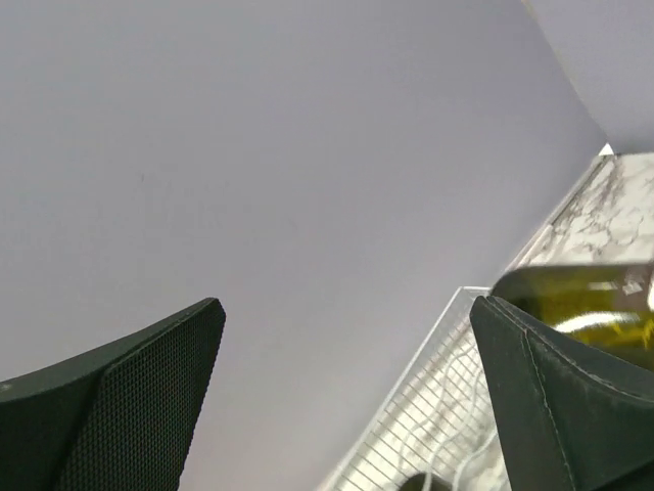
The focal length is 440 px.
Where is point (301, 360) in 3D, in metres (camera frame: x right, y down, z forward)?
(-0.035, 0.169, 0.655)

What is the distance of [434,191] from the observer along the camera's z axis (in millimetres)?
692

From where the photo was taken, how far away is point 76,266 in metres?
0.55

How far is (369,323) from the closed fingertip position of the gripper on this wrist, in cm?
54.6

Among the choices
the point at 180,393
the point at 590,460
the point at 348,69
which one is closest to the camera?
the point at 590,460

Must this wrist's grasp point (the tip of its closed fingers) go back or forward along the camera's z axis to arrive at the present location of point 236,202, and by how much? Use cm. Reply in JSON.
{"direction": "forward", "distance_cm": 44.7}

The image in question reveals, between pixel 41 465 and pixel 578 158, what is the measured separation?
895 millimetres

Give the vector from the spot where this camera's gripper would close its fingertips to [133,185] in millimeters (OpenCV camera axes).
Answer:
(-238, -92, 405)

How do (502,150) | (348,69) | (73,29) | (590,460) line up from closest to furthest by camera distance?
(590,460), (73,29), (348,69), (502,150)

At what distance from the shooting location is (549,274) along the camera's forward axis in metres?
0.23

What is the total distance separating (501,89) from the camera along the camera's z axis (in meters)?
0.71

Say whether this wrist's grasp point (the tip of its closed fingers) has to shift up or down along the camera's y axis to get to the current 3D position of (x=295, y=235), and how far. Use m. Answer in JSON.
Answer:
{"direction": "up", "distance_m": 0.034}

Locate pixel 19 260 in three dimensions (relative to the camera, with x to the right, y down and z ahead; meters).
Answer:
(-0.341, 0.017, 0.526)

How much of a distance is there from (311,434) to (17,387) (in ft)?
2.12

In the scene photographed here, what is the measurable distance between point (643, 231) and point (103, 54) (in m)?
0.72

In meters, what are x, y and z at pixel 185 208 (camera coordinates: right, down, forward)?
(-0.176, -0.047, 0.577)

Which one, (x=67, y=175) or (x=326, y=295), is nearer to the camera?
(x=67, y=175)

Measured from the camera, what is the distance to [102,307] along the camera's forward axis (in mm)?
560

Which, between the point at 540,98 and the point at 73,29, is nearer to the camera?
the point at 73,29

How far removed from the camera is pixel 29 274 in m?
0.53

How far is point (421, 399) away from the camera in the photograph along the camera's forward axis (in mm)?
664

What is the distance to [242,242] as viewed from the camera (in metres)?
0.61

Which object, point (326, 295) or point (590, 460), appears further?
point (326, 295)

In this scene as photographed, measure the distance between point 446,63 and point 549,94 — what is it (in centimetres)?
21.7

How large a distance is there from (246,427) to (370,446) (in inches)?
7.52

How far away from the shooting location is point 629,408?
0.200ft

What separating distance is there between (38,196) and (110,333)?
17.7cm
